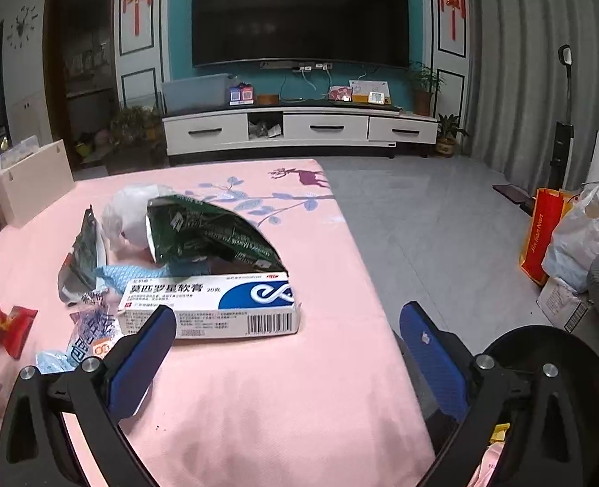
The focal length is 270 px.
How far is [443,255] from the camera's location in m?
0.94

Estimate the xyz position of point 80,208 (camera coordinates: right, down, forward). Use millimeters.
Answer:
(-386, -56, 362)

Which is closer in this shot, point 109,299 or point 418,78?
point 109,299

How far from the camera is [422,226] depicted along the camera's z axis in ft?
3.65

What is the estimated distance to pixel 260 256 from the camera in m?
0.23

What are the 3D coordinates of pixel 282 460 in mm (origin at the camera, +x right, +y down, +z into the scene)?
(-8, 123, 117)

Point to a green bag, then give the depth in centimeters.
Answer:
(210,233), 20.9 centimeters

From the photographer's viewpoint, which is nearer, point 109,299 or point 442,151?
point 109,299

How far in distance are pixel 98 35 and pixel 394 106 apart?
2957mm

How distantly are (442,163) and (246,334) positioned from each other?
2174 mm

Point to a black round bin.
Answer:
(593,398)

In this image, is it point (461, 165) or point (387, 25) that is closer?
point (387, 25)

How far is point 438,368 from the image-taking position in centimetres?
7.6

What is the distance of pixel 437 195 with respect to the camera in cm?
138.3

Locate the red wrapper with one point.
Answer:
(2, 324)

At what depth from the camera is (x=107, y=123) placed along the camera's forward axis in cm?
228.1

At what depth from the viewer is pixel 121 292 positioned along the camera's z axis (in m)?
0.19

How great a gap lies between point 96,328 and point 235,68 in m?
2.03

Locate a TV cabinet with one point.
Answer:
[298,128]

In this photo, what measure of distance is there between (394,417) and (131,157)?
6.314 ft

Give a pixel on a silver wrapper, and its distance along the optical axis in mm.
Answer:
[82,255], 217 mm

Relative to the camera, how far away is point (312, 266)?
0.26m
